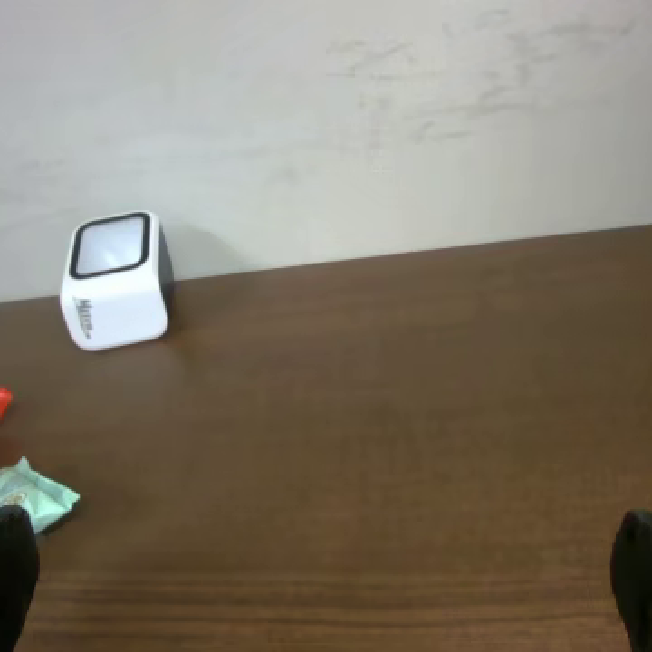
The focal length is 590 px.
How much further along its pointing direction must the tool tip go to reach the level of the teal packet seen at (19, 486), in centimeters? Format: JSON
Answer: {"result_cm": 19.1}
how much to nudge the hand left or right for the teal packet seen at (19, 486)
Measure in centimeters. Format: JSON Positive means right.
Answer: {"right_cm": -17.3}
